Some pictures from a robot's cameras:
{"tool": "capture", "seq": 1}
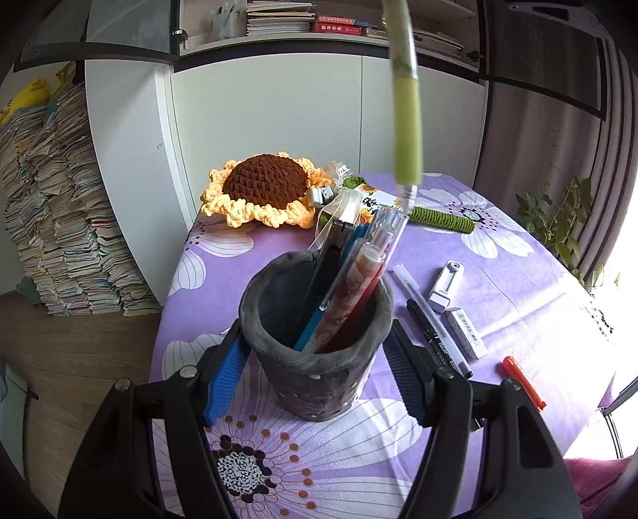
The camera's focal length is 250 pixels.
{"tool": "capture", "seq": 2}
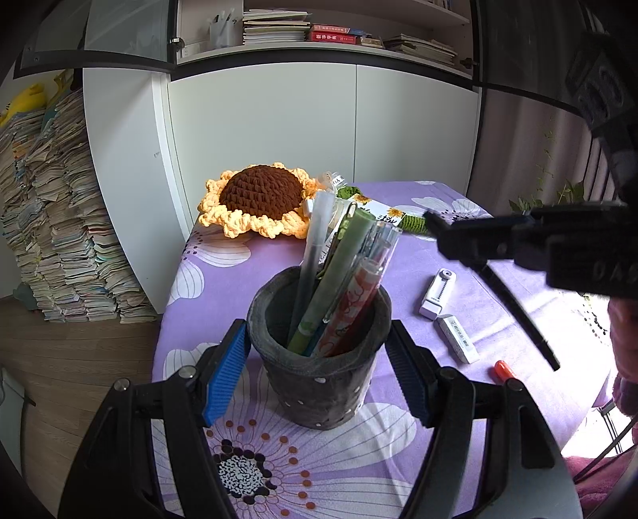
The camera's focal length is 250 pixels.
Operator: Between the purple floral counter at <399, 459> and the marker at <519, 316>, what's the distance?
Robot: 125mm.
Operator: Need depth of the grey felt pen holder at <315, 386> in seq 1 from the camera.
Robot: 93mm.
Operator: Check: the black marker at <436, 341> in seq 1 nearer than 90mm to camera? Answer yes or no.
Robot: No.
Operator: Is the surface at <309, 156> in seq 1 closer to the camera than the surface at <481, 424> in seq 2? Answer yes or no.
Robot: No.
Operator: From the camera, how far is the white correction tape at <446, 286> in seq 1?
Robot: 230mm.
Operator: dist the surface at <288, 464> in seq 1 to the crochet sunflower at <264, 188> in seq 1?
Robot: 305mm.
